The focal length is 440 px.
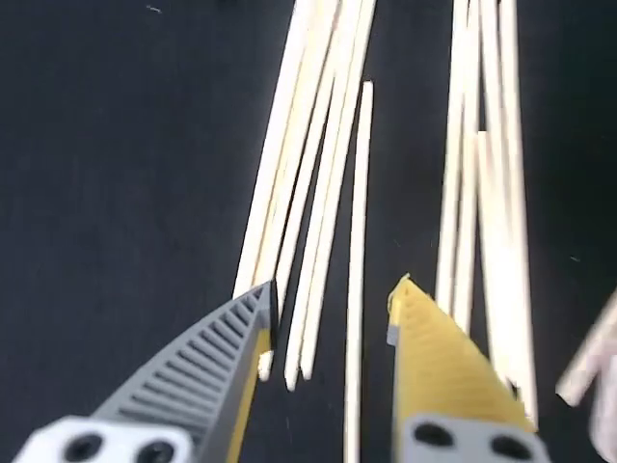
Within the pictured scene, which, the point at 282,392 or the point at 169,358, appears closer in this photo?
the point at 169,358

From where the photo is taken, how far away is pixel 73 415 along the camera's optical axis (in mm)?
244

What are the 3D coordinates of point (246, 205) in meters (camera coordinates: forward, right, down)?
(0.214, -0.025, -0.010)

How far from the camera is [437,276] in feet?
0.681

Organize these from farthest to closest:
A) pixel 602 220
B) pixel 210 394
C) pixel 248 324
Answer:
pixel 602 220 > pixel 248 324 > pixel 210 394

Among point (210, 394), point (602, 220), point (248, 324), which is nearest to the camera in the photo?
point (210, 394)

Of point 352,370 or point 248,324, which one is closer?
point 248,324

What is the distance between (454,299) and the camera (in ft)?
0.687

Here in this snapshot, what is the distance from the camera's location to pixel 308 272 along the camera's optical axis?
210mm

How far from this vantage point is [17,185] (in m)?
0.227

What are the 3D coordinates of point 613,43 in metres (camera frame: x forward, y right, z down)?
(0.186, 0.135, -0.078)

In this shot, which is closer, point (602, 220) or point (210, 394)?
point (210, 394)

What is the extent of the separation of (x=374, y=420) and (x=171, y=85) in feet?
0.638

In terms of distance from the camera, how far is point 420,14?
19.4cm

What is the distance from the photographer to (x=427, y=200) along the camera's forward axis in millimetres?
204

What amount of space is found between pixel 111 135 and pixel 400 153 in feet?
0.463

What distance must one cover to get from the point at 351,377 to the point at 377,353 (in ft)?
0.059

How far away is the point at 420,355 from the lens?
0.331 ft

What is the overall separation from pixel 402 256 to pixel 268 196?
0.070 meters

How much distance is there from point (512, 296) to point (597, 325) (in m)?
0.041

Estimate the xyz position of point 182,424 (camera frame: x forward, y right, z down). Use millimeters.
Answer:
(79, -21, 36)

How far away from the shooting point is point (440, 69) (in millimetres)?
197

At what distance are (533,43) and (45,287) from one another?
0.867 ft
